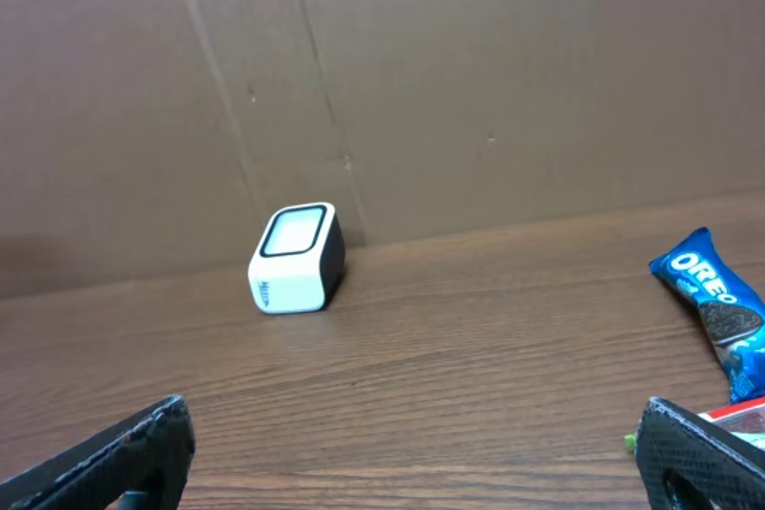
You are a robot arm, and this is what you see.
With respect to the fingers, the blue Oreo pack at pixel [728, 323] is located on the right.
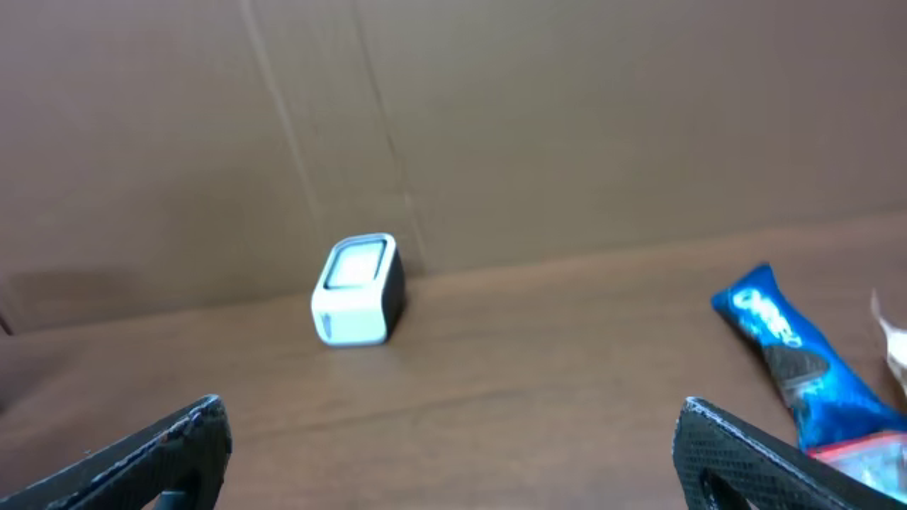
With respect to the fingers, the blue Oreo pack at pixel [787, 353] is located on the right.
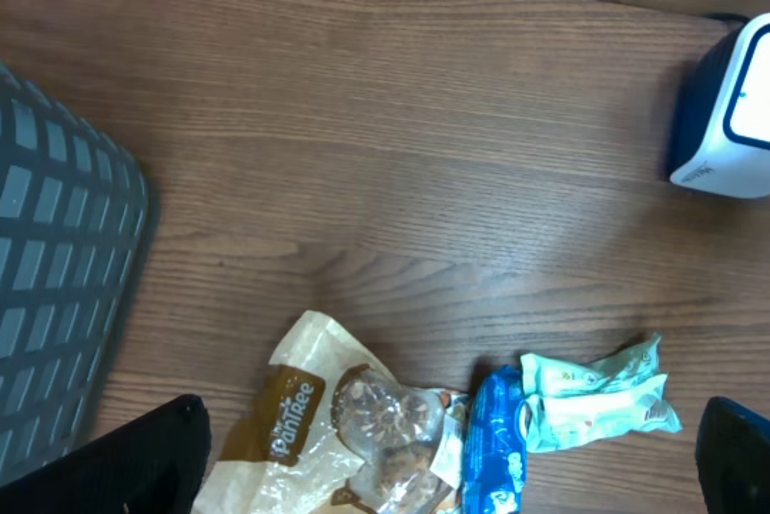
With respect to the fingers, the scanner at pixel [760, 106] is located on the right.
